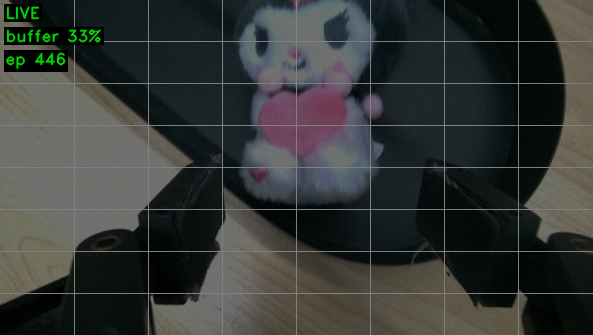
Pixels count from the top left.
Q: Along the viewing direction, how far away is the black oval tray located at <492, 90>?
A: 6 inches
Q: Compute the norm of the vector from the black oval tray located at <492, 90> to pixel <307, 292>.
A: 6 inches
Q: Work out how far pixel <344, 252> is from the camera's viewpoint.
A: 6 inches
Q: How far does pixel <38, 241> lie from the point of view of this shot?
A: 6 inches
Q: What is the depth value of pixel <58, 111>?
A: 7 inches
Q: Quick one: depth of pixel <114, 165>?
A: 6 inches
